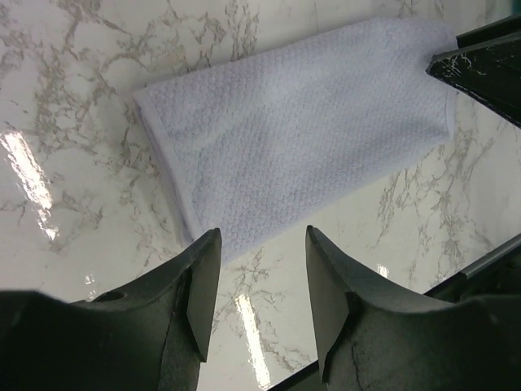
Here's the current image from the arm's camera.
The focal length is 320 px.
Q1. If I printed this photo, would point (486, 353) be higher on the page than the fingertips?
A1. Nope.

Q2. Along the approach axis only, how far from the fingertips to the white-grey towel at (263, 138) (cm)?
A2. Approximately 8.7 cm.

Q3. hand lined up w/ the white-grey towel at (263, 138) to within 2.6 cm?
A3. Yep.

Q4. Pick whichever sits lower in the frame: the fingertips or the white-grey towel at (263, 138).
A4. The fingertips.

